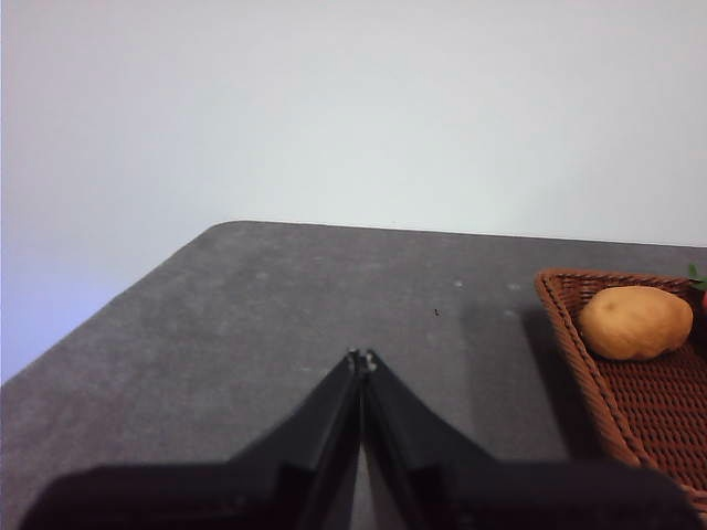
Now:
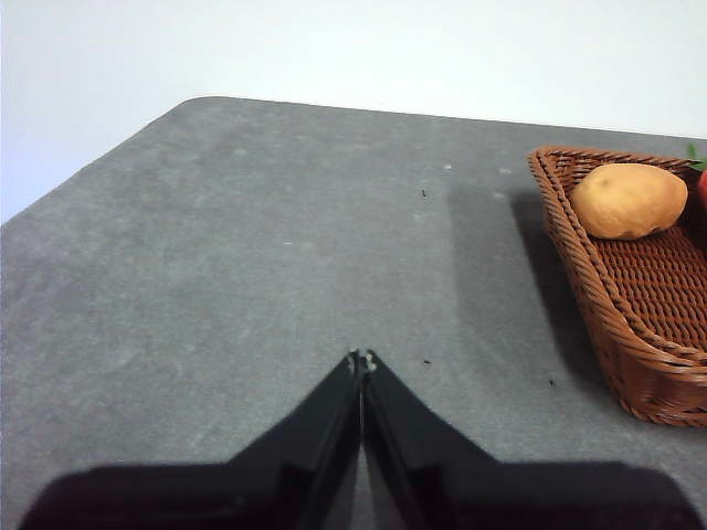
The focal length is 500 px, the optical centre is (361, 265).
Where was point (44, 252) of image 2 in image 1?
[76, 385]
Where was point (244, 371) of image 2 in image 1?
hidden
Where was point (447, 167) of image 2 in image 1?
[459, 284]
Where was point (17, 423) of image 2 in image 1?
out of view
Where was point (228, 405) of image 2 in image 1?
out of view
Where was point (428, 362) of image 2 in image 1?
hidden
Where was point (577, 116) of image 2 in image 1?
[581, 229]
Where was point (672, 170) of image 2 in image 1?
[675, 290]
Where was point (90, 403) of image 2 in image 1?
out of view
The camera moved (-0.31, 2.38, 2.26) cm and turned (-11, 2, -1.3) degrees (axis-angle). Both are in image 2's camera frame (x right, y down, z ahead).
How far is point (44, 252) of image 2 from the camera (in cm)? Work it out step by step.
Match in image 1: (76, 385)
Lens distortion: small
Corrected for the turn = (76, 385) rotated by (11, -2, 1.3) degrees = (59, 282)
Shift in y = 282 - 252 = 30 px
Pixels from centre = 282 - 265 = 17 px
Depth = (focal length · move down - pixels from centre · move ahead) / shift = (500 · 2.38 - 17 · 2.26) / 30 = (1190 - 38.42) / 30 = 1151.58 / 30 = 38.4 cm
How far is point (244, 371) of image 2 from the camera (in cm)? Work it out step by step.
Match in image 1: hidden, so can't triangulate
Estimated depth ≈ 29.4 cm
